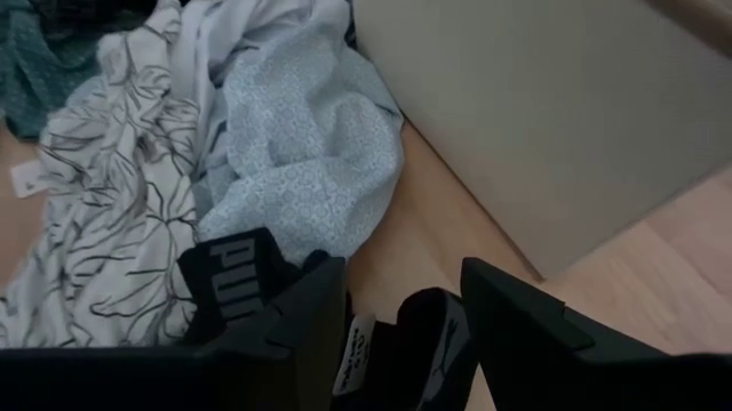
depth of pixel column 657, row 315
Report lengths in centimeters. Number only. 28.1
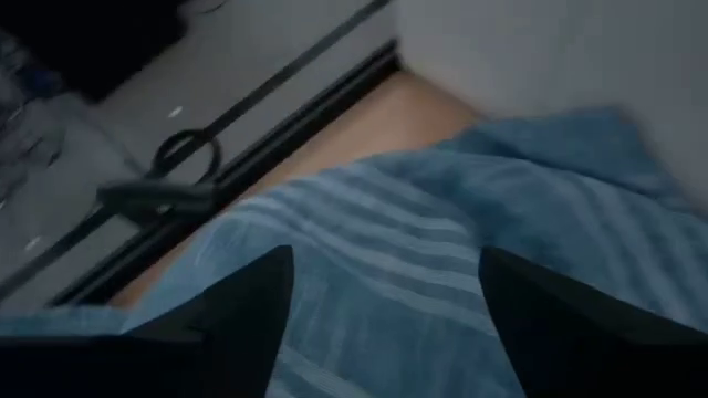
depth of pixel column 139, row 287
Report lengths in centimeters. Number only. 24.8
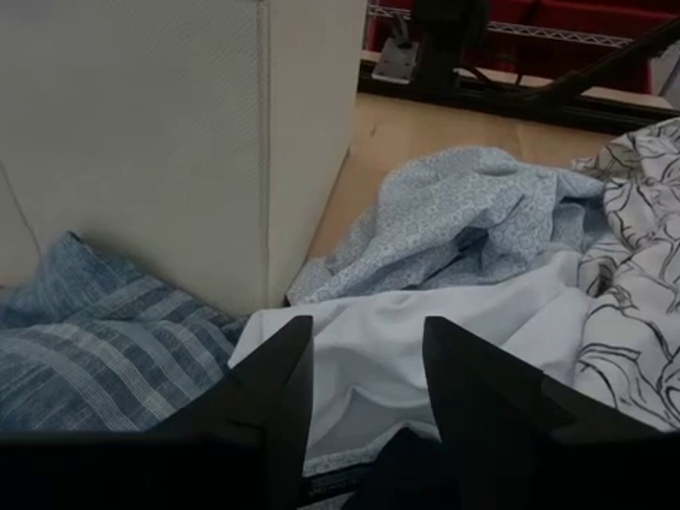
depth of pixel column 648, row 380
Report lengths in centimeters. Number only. 17.5
